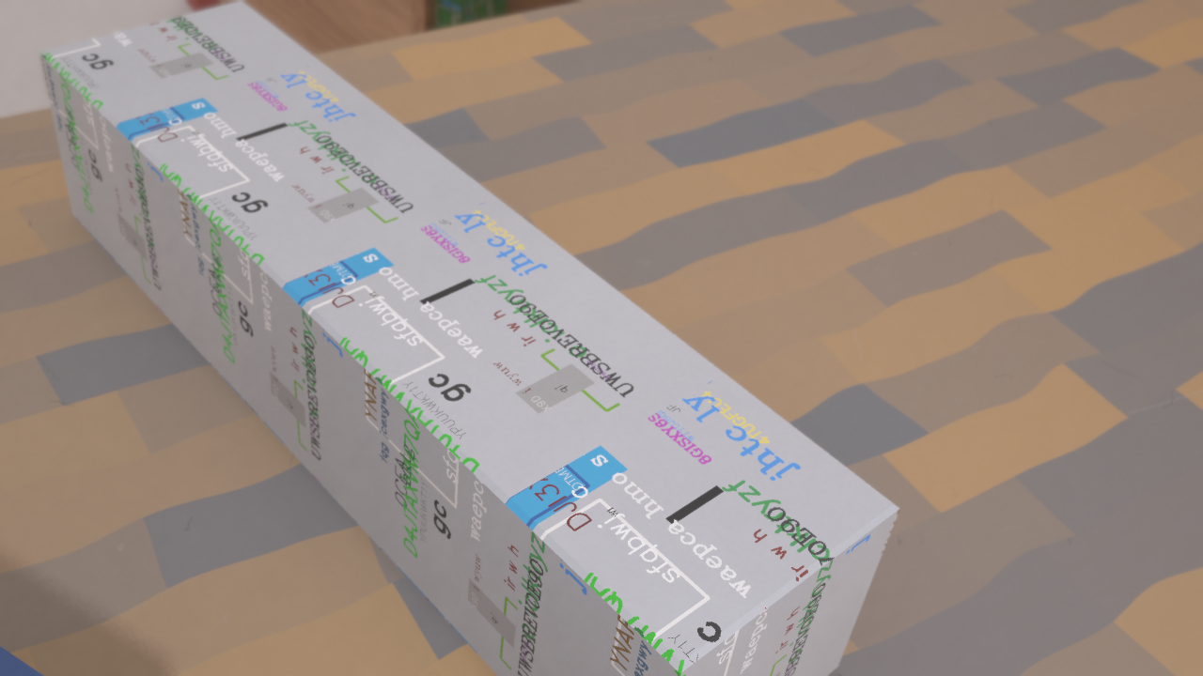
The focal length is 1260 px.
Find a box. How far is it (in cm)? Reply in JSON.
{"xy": [459, 369], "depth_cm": 18.9}
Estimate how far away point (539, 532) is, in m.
0.168
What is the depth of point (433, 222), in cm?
21.7
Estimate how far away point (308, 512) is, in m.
0.217
